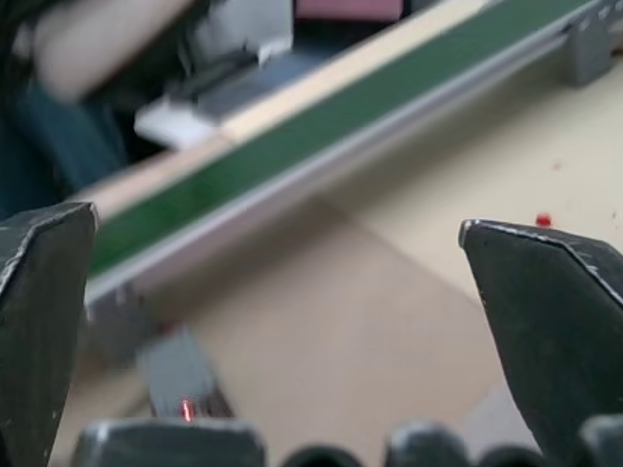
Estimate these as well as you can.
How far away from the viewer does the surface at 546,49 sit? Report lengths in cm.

Looks like 51.2 cm.

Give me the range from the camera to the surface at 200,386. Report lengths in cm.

34.4 cm.

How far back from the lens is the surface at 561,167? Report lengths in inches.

That's 18.4 in.

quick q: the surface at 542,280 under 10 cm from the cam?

Yes

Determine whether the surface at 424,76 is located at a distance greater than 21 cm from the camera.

Yes

